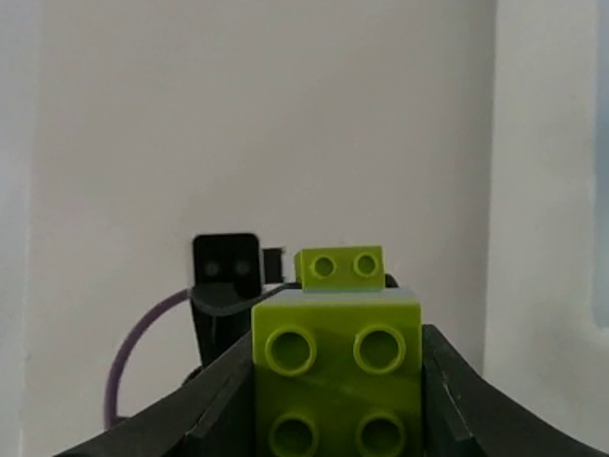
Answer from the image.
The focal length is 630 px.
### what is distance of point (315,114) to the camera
Approx. 78.7cm.

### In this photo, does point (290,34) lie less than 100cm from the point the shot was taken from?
Yes.

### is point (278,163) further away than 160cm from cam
No.

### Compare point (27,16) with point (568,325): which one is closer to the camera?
Point (568,325).

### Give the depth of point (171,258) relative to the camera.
Approx. 78.0cm.

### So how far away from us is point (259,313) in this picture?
Approx. 12.0cm.

